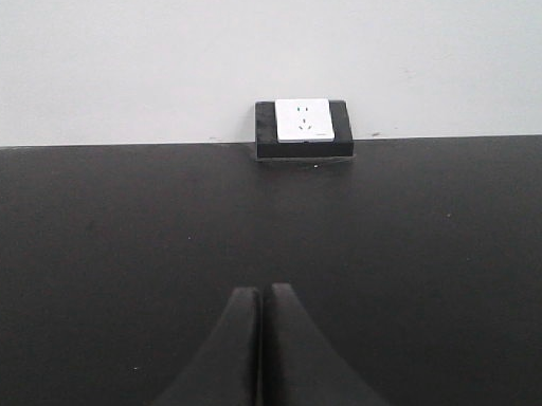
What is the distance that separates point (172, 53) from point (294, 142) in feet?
0.786

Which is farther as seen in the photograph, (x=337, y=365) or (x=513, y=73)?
(x=513, y=73)

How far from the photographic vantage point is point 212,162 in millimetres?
781

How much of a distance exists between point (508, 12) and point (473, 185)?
0.316m

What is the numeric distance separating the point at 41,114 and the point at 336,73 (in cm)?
47.9

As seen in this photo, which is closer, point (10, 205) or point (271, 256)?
point (271, 256)

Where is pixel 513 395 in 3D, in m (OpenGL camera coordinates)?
(0.160, -0.127, -0.353)

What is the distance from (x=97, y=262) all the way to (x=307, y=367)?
1.530 feet

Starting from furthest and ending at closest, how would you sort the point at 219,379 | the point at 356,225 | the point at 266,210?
the point at 266,210
the point at 356,225
the point at 219,379

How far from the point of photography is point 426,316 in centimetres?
43.3

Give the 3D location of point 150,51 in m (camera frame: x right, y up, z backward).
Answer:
(-0.187, 0.237, -0.806)

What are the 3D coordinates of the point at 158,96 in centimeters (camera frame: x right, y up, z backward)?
(-18.2, 17.2, -83.6)

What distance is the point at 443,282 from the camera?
479 millimetres

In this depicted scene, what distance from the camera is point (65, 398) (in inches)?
13.86

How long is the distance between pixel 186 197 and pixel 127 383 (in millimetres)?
326

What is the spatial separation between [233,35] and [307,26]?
0.379 feet

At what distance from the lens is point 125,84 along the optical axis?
0.824m

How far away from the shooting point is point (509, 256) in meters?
0.522

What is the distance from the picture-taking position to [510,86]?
2.834ft

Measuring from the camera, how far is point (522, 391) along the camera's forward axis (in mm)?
357

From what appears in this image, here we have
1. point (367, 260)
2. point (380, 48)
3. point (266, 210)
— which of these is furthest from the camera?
point (380, 48)

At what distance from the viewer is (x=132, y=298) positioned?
1.499ft

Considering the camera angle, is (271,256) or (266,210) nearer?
(271,256)
